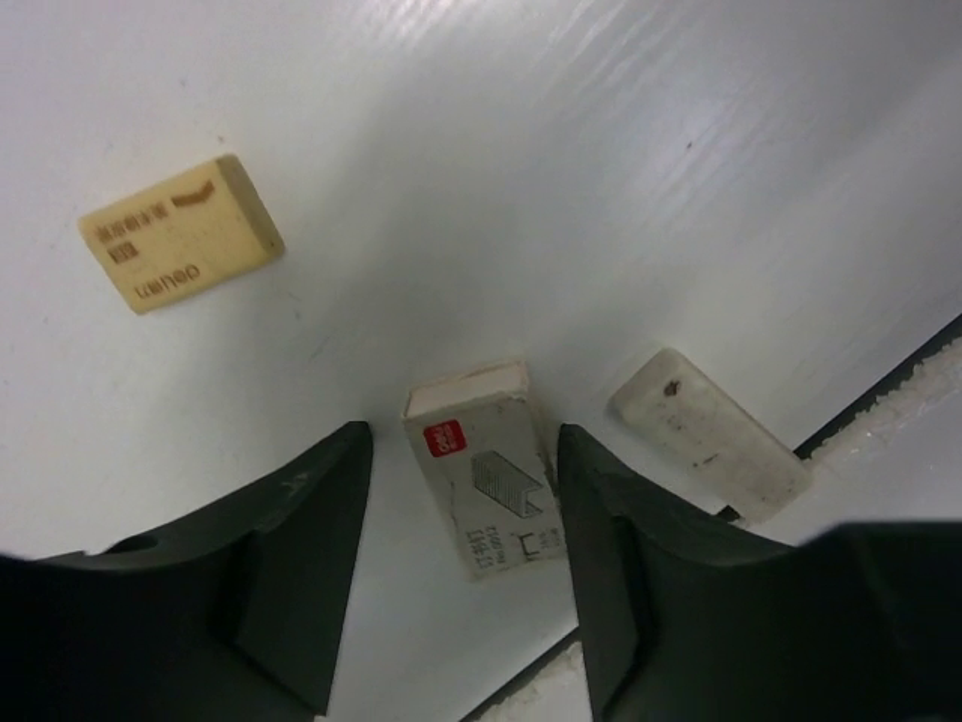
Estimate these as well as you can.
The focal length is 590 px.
For the fingers to line up with the tan eraser at 181,233, the hand should shift 5 cm left.
In the comparison of the small staple box at 484,485 and the white eraser at 707,433, the gripper's nearest is the small staple box.
For the fingertips to be even with the tan eraser at 181,233, the arm must advance 1 cm.
